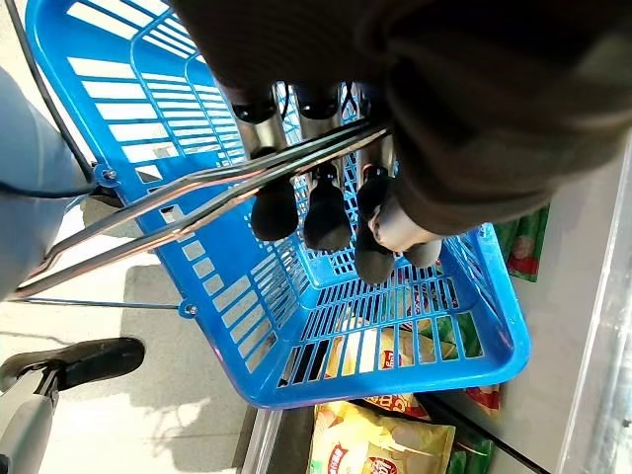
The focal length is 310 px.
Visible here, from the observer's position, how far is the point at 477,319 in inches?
9.86

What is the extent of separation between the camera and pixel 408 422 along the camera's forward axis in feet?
1.742

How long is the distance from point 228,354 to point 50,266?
0.478 ft

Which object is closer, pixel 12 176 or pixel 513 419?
pixel 12 176

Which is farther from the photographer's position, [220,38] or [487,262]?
[487,262]

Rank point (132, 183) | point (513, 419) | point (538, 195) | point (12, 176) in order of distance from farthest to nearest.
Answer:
point (513, 419)
point (132, 183)
point (12, 176)
point (538, 195)

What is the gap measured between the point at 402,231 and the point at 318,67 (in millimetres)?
52

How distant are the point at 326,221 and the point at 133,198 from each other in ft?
0.535

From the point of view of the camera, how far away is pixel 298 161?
0.104 m

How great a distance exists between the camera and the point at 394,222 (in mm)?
97

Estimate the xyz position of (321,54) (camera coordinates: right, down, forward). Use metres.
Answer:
(0.000, -0.043, 0.066)

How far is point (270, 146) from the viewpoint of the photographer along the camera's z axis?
0.382ft

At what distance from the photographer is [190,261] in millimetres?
248

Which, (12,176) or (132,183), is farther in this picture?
(132,183)

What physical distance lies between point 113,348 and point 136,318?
66 millimetres

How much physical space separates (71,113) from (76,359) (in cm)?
55.6

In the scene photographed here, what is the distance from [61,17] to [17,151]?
0.101m

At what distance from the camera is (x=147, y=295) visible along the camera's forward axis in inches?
25.18

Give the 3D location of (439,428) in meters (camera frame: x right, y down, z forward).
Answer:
(0.201, 0.295, 0.528)

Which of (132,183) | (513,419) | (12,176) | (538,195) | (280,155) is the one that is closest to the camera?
(538,195)

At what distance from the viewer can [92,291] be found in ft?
1.951

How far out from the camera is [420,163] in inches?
2.68

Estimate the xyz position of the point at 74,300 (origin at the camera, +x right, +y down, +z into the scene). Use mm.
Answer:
(-458, 84, 573)
